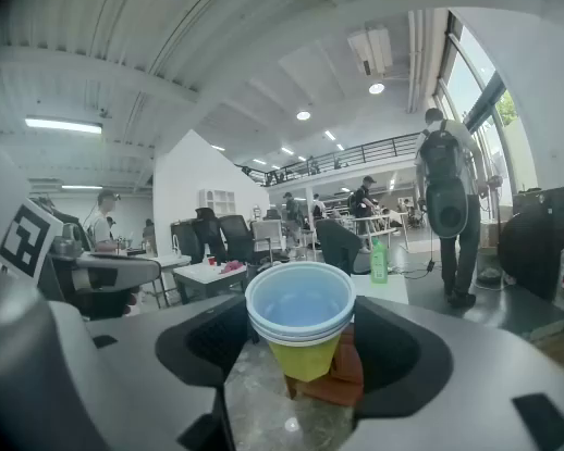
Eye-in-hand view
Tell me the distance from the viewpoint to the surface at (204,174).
Approximately 3.97 m
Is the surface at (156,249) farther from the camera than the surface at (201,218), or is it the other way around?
The surface at (156,249)
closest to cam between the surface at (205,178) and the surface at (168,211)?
The surface at (168,211)
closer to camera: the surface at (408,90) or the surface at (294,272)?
The surface at (294,272)
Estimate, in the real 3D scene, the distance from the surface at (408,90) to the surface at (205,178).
Approximately 7.05 m
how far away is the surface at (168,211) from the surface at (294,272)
Approximately 3.59 m
